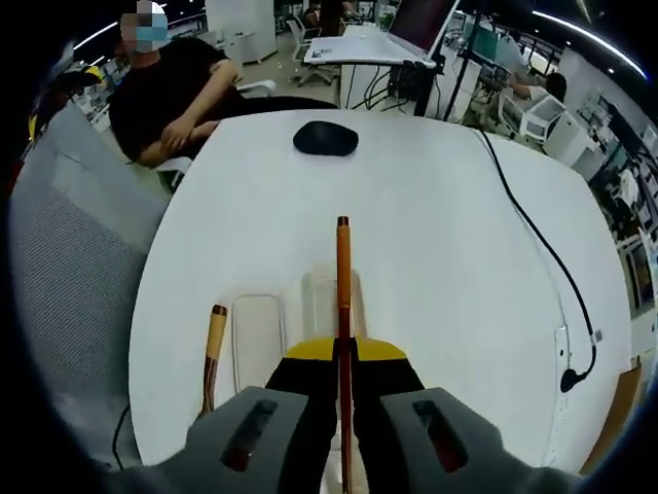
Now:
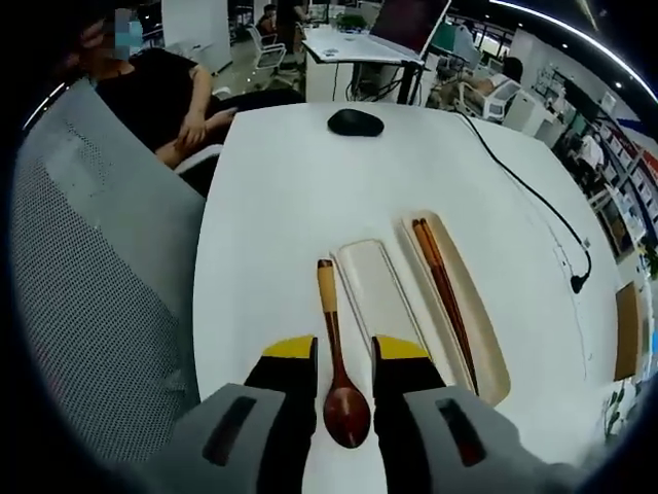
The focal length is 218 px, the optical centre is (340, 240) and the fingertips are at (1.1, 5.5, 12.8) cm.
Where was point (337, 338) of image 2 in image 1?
[210, 385]
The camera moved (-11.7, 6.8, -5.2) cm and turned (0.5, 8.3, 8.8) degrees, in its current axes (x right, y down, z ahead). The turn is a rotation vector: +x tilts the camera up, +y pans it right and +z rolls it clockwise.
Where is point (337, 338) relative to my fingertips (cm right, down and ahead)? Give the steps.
Match in image 1: (210, 385)
Lens distortion: too large to triangulate
Depth ≈ 18.1 cm
Right of the camera ≈ -0.3 cm
Down from the camera ≈ 8.8 cm
Offset = (right, down, depth) − fingertips = (-0.3, 8.8, 18.1) − (1.1, 5.5, 12.8) = (-1.4, 3.3, 5.3) cm
If I closed now, would that point be between the fingertips? no
